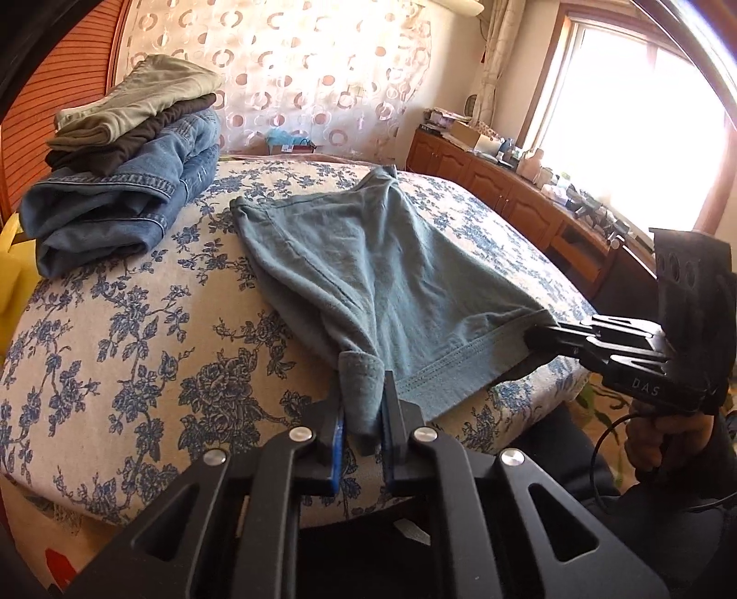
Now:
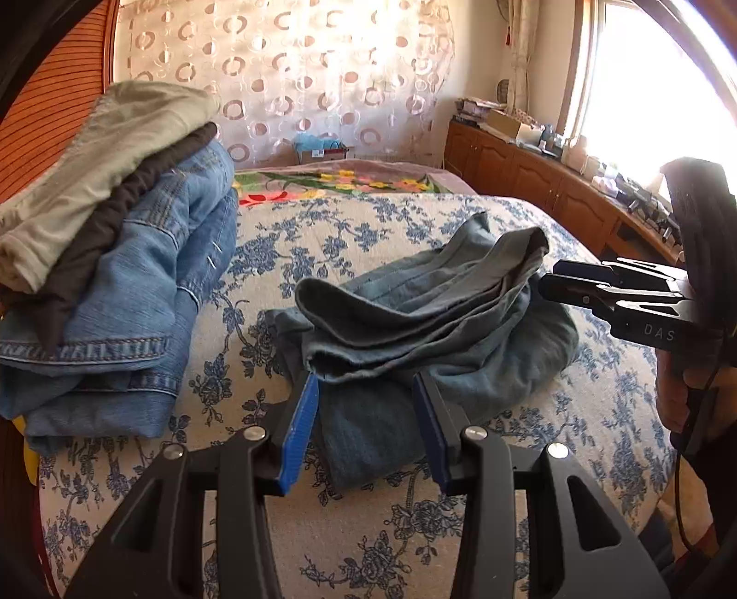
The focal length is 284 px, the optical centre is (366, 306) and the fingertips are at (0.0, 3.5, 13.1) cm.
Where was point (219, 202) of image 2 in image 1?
[208, 148]
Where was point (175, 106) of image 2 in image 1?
[195, 77]
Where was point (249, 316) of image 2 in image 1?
[218, 209]
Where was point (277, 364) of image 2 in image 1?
[232, 229]
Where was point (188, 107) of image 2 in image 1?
[203, 79]
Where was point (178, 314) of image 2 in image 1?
[179, 185]
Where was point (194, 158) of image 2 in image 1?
[200, 112]
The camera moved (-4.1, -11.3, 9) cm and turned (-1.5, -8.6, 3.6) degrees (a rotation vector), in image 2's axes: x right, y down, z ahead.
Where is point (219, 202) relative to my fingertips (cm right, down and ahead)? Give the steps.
Match in image 1: (208, 148)
Lens distortion: too large to triangulate
Estimated depth ≈ 24.6 cm
Right of the camera ≈ -14.8 cm
Down from the camera ≈ -10.5 cm
Offset = (right, down, depth) - fingertips = (-14.8, -10.5, 24.6) - (0.0, 3.5, 13.1) = (-14.8, -14.0, 11.5) cm
Between the fingers? no
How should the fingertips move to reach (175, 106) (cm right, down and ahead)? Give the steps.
Match in image 1: (195, 77)
Lens distortion: too large to triangulate
Estimated depth ≈ 13.6 cm
Right of the camera ≈ -14.4 cm
Down from the camera ≈ -15.1 cm
Offset = (right, down, depth) - fingertips = (-14.4, -15.1, 13.6) - (0.0, 3.5, 13.1) = (-14.4, -18.6, 0.5) cm
Between the fingers? no
